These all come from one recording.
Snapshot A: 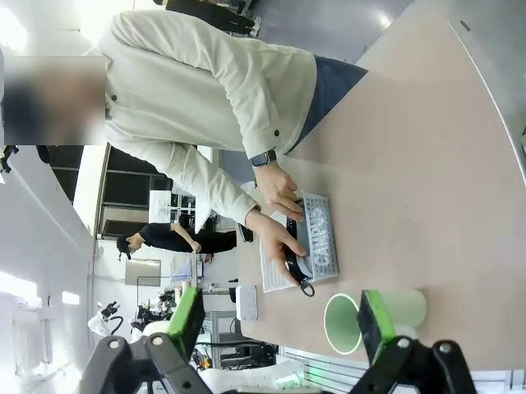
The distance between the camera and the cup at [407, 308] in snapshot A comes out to 1.3ft.
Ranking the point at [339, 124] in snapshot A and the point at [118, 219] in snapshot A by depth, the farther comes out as the point at [118, 219] in snapshot A.
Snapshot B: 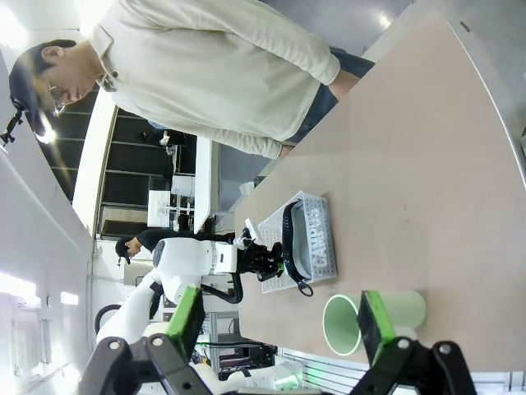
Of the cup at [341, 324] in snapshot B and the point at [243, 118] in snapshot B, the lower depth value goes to the cup at [341, 324] in snapshot B.
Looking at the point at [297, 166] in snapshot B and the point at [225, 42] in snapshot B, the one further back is the point at [297, 166] in snapshot B.
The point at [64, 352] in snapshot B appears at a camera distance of 9.9ft.
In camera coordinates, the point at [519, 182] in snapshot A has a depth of 0.9ft.
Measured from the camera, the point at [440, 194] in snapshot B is 1.3ft away.
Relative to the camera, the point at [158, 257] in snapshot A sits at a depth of 18.4ft.
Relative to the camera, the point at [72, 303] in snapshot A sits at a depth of 11.9ft.
